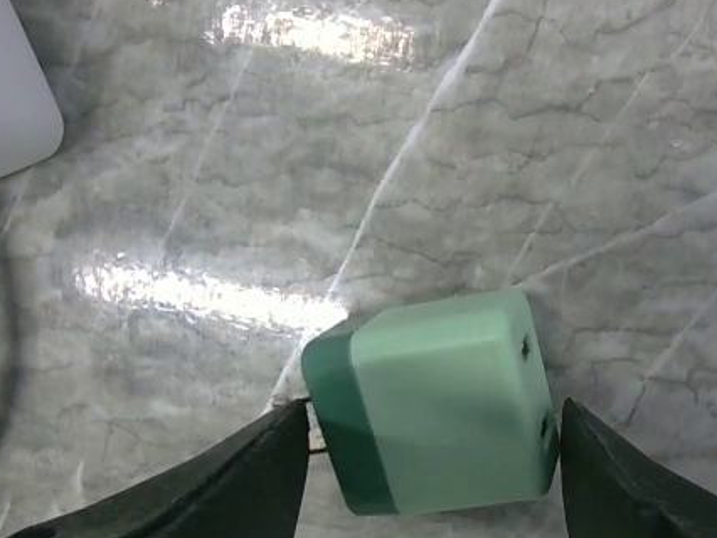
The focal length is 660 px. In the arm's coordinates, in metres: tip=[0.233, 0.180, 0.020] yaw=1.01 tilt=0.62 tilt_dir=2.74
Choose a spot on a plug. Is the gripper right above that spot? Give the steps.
Plug: at (445, 406)
Where the gripper would land: (430, 419)
Offset right in the picture ≈ 0.005 m
Offset up in the picture ≈ 0.010 m
Picture right, in the arm's axes = (cos(yaw), sin(yaw)) = (cos(1.01), sin(1.01)) = (0.532, 0.847)
Picture up, in the arm's axes = (-sin(yaw), cos(yaw)) = (-0.847, 0.532)
Move = offset right × picture right + offset up × picture up = 0.005 × (0.532, 0.847) + 0.010 × (-0.847, 0.532) = (-0.006, 0.010) m
Goal = tip + move = (0.233, 0.180) + (-0.006, 0.010) = (0.227, 0.190) m
Distance to move = √((-0.006)² + 0.010²) = 0.012 m
Lined up (within 0.02 m)? 0.012 < 0.02, so yes
